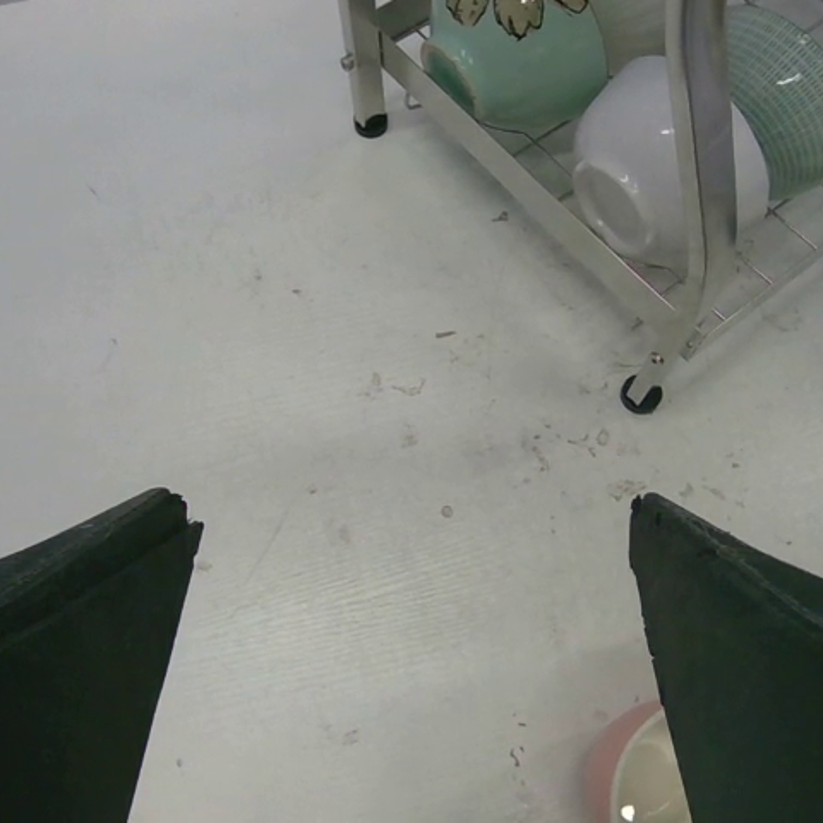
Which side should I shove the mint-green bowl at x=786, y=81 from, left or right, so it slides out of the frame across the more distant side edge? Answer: Right.
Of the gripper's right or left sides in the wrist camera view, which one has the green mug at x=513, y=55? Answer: Right.
